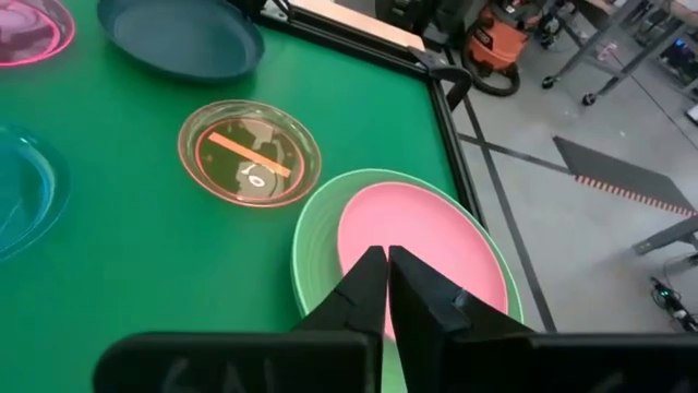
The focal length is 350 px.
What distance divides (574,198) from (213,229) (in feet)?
8.53

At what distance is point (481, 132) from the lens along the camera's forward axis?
237.8 centimetres

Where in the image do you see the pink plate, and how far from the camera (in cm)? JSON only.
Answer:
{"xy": [437, 246], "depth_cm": 40.8}

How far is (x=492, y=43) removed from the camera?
9.041 ft

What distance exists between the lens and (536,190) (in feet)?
7.32

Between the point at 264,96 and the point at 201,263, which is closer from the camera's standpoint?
the point at 201,263

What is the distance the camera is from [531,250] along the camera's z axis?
6.170ft

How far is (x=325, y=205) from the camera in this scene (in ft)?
1.18

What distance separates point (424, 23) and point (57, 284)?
9.659 feet

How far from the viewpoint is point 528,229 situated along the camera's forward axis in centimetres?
197.3

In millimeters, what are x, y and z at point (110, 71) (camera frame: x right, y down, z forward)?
(-271, -145, 397)

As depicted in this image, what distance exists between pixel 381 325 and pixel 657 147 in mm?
4572

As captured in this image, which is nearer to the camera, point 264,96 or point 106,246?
point 106,246

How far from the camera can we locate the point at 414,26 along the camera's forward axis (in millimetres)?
2746

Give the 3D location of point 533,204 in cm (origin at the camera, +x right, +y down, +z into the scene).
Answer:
(110.5, 2.9, 213.8)

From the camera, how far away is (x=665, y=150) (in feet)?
11.53

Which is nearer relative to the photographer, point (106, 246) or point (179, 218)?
point (106, 246)

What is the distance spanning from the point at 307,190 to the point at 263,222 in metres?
0.07
